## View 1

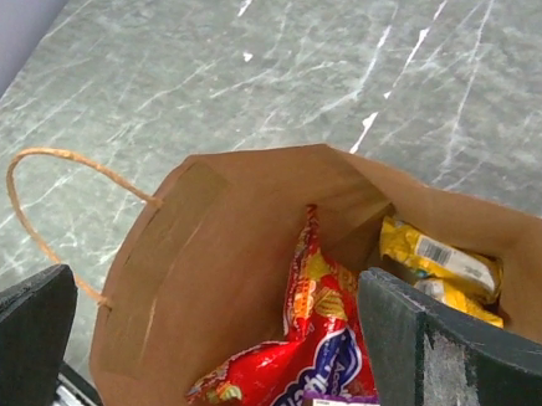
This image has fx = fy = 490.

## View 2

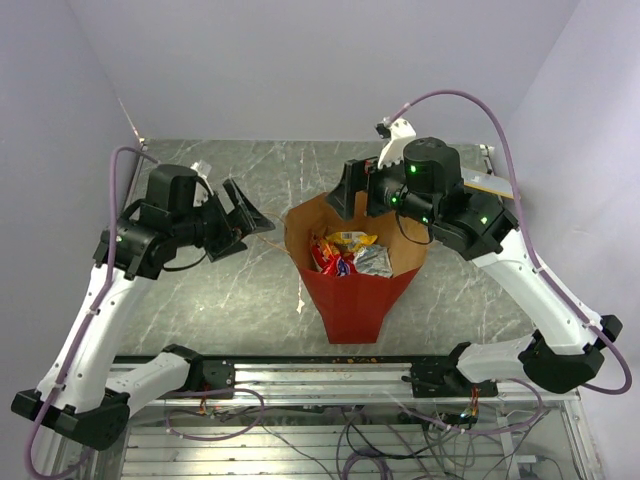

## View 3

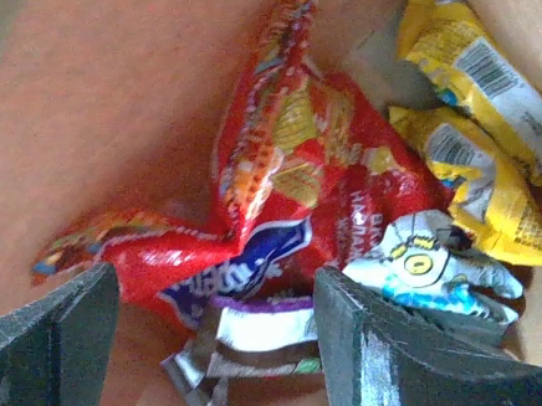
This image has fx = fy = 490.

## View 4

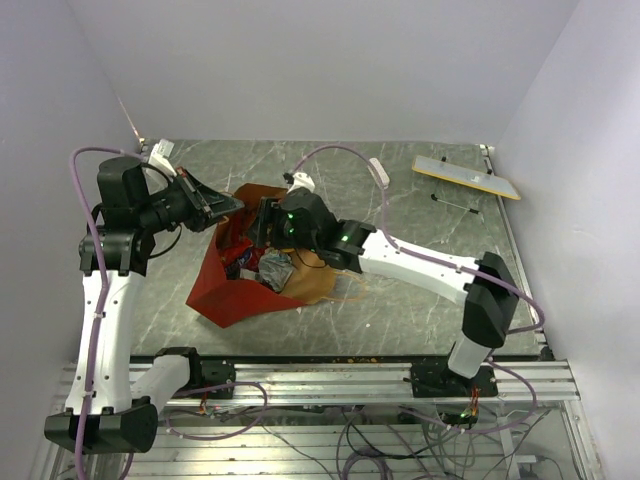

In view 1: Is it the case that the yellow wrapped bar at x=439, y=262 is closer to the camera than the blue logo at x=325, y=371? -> No.
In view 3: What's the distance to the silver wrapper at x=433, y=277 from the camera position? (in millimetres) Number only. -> 234
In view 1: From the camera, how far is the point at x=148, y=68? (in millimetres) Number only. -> 649
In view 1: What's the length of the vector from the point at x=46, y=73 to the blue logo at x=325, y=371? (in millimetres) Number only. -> 580
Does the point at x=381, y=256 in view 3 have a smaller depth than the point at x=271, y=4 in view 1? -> Yes.
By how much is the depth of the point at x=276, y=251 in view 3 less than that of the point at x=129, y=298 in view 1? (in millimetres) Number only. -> 62
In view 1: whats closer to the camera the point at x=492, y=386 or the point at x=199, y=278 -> point at x=492, y=386
